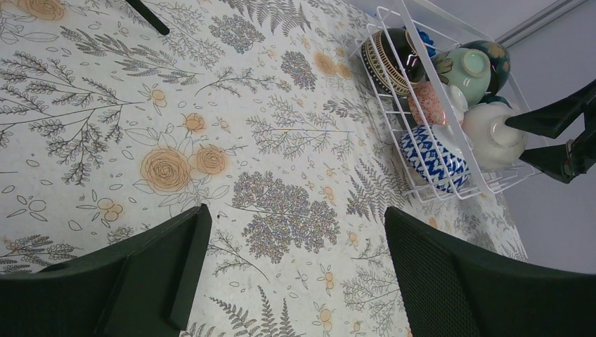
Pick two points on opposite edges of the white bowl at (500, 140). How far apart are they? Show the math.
Real size ≈ 11.0 cm
Opposite edges: (482, 104), (508, 164)
Size in pixels = √((508 - 482)² + (164 - 104)²) = 65 px
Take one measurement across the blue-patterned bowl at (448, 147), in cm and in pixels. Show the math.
Real size ≈ 8.1 cm
Opposite edges: (419, 126), (444, 178)
Size in pixels = √((444 - 419)² + (178 - 126)²) = 58 px
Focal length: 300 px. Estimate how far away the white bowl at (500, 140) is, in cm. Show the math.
Distance from the camera = focal length × real size / size in pixels = 300 × 11.0 / 65 = 50.8 cm
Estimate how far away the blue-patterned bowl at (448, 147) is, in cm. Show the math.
Distance from the camera = focal length × real size / size in pixels = 300 × 8.1 / 58 = 41.9 cm
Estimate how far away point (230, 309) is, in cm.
24.0
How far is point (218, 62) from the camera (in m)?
0.323
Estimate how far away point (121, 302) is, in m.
0.076
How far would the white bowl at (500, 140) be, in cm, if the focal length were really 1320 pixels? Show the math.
Distance from the camera = focal length × real size / size in pixels = 1320 × 11.0 / 65 = 223.4 cm
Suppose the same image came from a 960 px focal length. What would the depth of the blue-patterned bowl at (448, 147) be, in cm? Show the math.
Distance from the camera = focal length × real size / size in pixels = 960 × 8.1 / 58 = 134.1 cm
